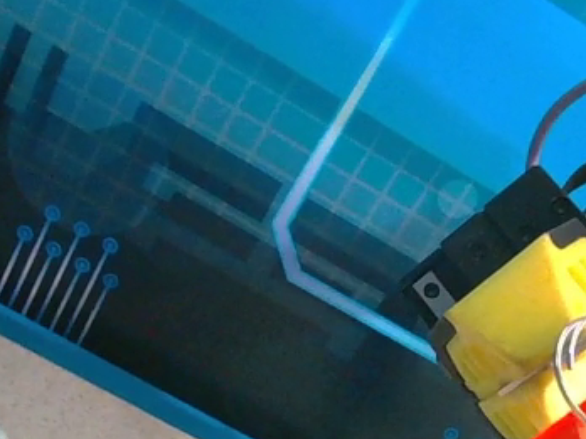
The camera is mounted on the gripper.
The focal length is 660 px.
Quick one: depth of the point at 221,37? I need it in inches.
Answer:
roughly 27.3 inches
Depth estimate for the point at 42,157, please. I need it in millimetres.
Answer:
roughly 752 millimetres
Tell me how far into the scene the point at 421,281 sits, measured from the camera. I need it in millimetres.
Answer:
roughly 236 millimetres
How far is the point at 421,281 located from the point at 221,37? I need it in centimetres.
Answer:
roughly 51.6 centimetres
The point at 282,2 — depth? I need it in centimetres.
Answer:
roughly 67.5 centimetres
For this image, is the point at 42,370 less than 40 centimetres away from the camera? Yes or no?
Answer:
no
